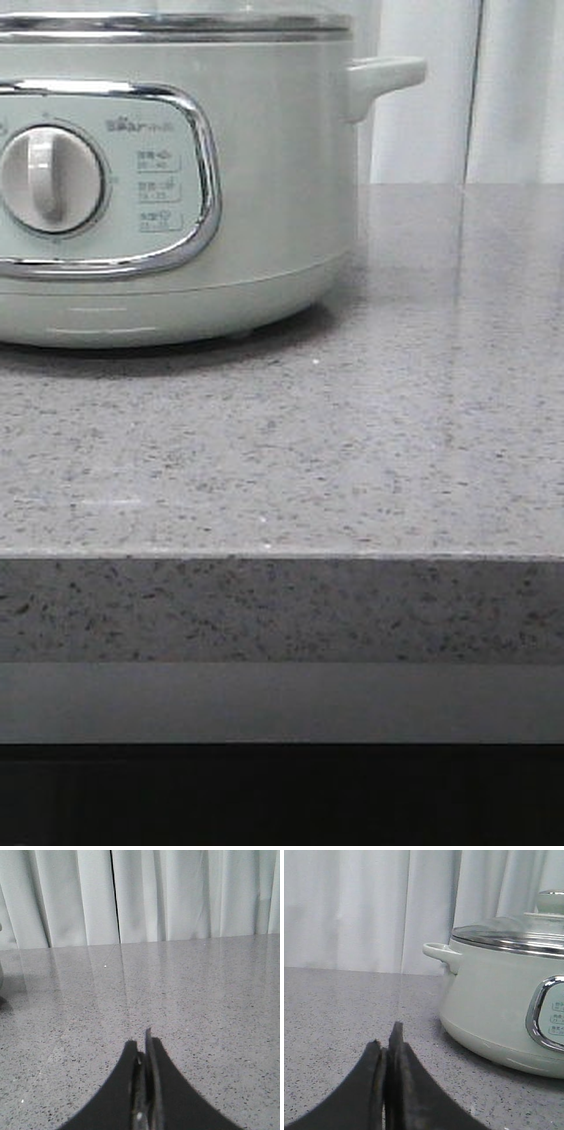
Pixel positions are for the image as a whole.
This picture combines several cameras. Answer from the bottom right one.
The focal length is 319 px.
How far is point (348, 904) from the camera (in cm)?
74.0
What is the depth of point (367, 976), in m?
0.736
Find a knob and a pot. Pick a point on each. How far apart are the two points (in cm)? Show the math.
Knob: pixel (557, 901), depth ≈ 36.8 cm
Pot: pixel (508, 1007), depth ≈ 31.4 cm
Gap across the image ≈ 14.0 cm
Depth gap = 36.8 − 31.4 = 5.4 cm
Straight-line distance = √(gap across the image² + depth gap²) = √(14.0² + 5.4²) = 15.0 cm
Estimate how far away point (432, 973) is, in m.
0.802
